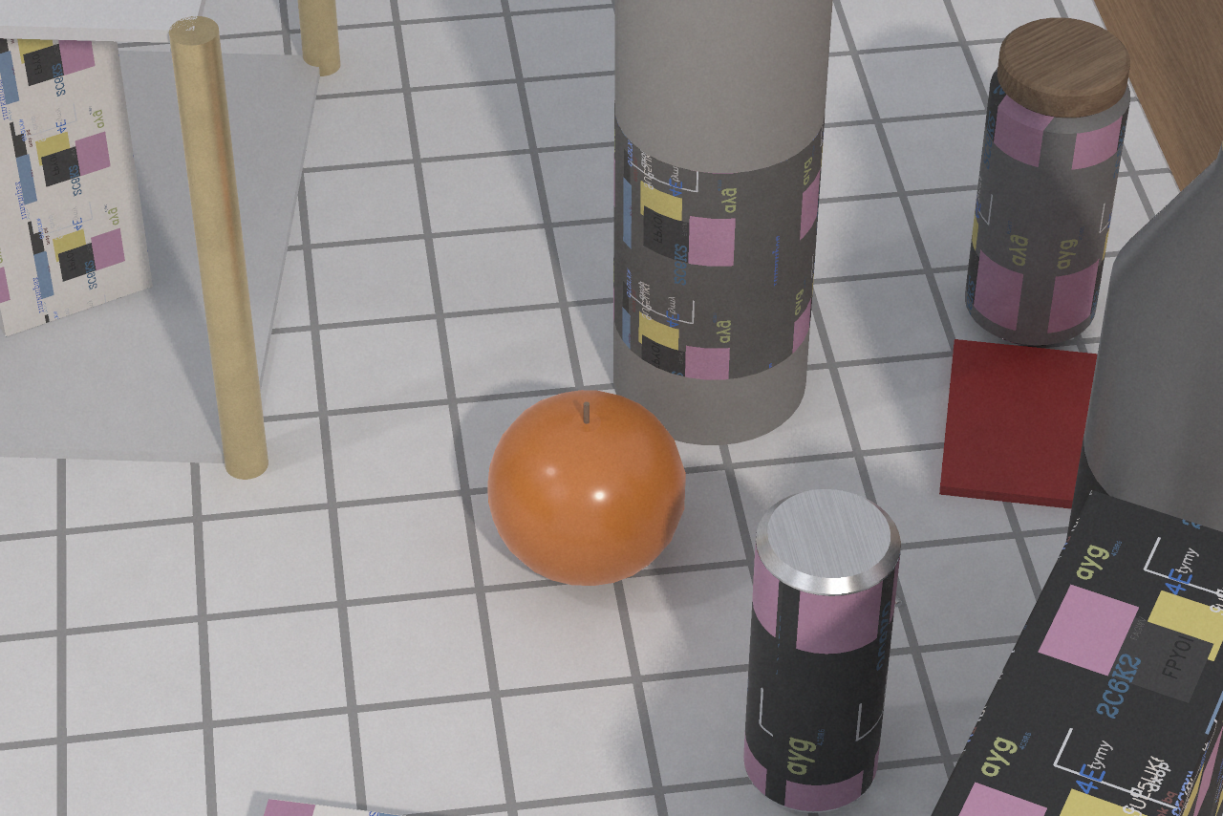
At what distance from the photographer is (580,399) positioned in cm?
116.3

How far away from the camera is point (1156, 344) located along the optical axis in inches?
37.48

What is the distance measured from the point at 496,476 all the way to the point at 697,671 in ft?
0.377

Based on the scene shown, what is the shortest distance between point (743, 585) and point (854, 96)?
34.5 centimetres

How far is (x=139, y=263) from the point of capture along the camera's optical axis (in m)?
1.303

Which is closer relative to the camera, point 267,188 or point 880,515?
point 880,515

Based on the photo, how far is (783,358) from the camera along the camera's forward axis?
1.230 m

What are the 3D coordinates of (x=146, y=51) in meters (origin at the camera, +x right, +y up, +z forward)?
(-0.241, 0.185, 1.460)

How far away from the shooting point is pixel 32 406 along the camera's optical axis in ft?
4.127

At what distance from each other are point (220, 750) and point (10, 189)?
0.925 ft

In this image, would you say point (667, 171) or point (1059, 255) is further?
point (1059, 255)

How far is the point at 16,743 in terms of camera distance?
112.6 centimetres

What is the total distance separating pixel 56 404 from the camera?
1.259 m

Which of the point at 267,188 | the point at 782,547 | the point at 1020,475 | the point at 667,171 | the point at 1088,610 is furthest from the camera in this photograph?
the point at 267,188

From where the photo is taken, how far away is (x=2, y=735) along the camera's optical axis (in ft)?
3.703

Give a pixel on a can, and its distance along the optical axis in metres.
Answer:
(819,648), 1.030 metres

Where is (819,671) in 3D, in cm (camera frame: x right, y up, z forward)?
(7.7, -9.7, 103.9)

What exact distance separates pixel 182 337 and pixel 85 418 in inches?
2.58
